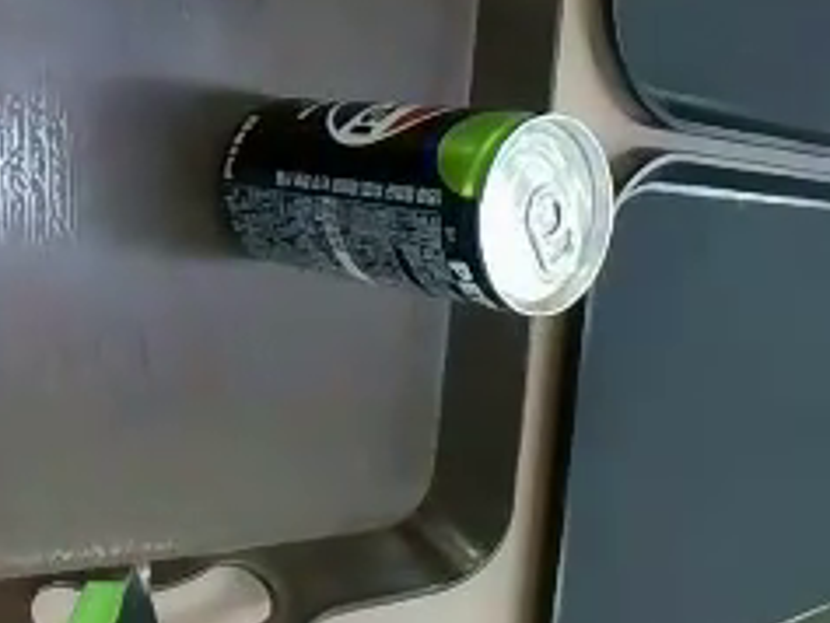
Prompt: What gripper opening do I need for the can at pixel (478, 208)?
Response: 4.7 cm.

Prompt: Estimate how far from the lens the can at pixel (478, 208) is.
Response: 30.3 cm.

